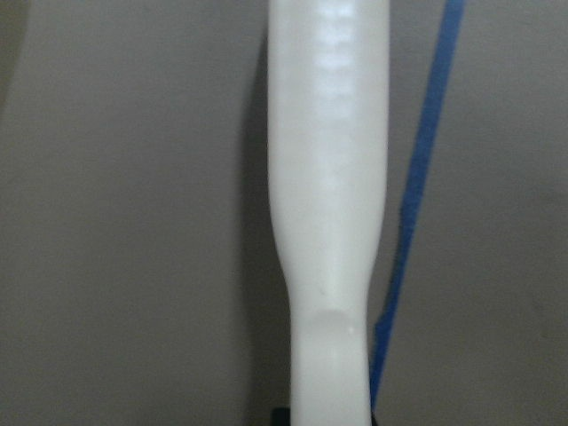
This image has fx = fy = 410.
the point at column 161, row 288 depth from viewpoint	9.5 in.
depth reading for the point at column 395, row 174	8.7 in.
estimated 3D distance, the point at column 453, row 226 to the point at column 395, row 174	1.6 in.
